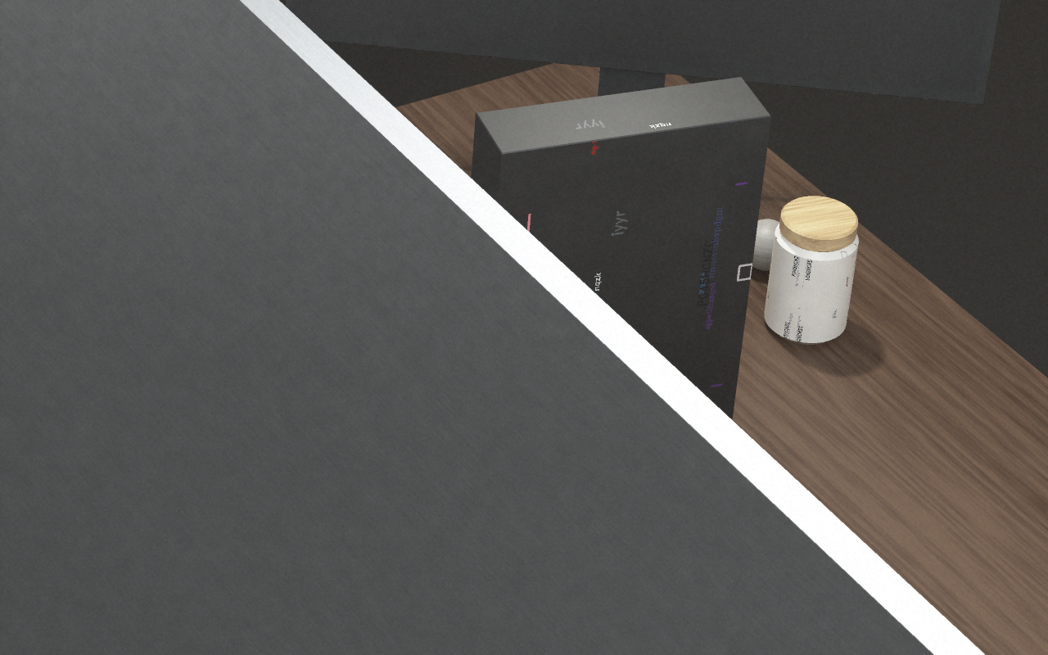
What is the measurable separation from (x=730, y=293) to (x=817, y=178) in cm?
154.1

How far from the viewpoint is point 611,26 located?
2757 millimetres

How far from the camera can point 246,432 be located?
81.40 inches

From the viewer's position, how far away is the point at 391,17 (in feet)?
9.081

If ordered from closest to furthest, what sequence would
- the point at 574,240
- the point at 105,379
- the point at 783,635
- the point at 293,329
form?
the point at 783,635, the point at 293,329, the point at 105,379, the point at 574,240

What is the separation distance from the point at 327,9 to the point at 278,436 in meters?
0.811

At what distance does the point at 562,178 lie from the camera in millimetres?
2375

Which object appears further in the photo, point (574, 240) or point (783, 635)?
point (574, 240)

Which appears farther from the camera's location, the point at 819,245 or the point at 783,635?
the point at 819,245

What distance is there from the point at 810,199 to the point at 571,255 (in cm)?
31.0

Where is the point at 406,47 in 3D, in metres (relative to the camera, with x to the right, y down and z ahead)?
(-0.098, -0.234, 2.784)

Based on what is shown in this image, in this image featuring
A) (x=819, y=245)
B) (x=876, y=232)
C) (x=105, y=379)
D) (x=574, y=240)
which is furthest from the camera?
(x=876, y=232)

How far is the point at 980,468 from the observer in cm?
256.0

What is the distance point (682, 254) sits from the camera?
2455mm

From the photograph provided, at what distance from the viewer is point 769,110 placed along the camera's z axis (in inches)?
162.72

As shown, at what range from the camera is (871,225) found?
3.939 metres

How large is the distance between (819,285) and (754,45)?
0.778ft

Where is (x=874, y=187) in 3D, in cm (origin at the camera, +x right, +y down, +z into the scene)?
(42.1, -16.9, 400.8)

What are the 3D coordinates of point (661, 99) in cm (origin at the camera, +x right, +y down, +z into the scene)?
(10.0, -16.5, 241.6)

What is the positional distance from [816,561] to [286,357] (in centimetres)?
52.9

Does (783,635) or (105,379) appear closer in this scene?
(783,635)

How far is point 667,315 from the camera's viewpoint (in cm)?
248.4

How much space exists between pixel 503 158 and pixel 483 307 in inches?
23.64
